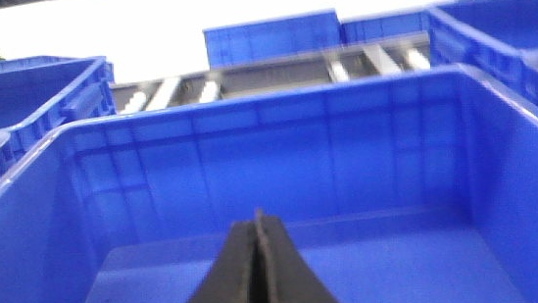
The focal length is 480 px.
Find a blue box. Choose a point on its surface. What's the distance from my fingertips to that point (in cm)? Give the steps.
Where the fingertips would meet: at (259, 255), depth ≈ 11.7 cm
Blue box: at (264, 40), depth ≈ 154.4 cm
Forward = object depth - fingertip depth = 154.4 - 11.7 = 142.7 cm
Right of the fingertips ≈ 5.3 cm
Down from the fingertips ≈ -29.6 cm
Distance = sqrt(forward^2 + right^2 + down^2) = sqrt(142.7^2 + 5.3^2 + (-29.6)^2) = 145.8 cm
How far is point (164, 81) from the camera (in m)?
1.170
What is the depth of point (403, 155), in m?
0.510
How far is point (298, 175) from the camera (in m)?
0.522
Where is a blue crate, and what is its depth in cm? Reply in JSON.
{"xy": [412, 185], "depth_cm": 52.4}
